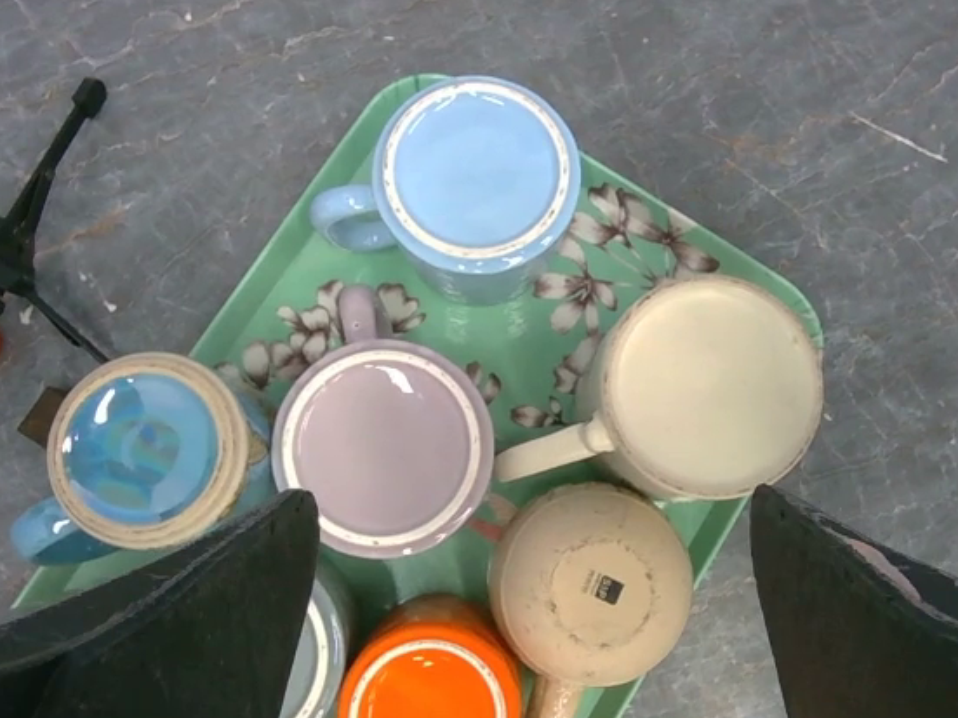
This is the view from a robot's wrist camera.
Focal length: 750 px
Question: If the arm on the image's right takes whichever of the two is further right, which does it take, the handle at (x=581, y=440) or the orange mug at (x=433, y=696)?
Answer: The handle.

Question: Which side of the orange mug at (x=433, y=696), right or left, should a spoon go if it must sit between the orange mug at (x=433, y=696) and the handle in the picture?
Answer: Right.

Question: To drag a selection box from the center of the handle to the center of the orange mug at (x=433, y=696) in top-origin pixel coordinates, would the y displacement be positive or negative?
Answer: Positive.

